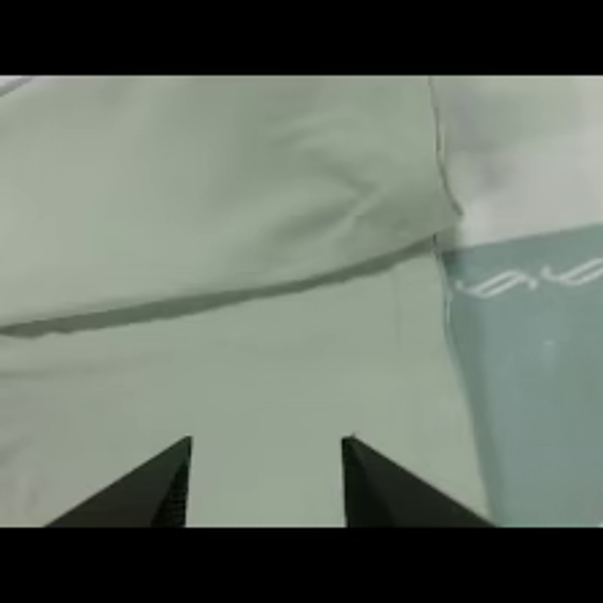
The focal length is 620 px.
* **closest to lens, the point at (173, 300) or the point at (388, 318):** the point at (388, 318)
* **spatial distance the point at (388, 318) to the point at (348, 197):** 6.2 centimetres
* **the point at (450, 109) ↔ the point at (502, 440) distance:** 14.7 centimetres
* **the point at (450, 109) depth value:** 27.1 centimetres
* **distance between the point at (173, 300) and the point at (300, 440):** 11.0 centimetres
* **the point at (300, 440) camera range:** 32.8 centimetres
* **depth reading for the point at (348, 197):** 29.9 centimetres
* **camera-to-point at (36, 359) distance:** 42.1 centimetres
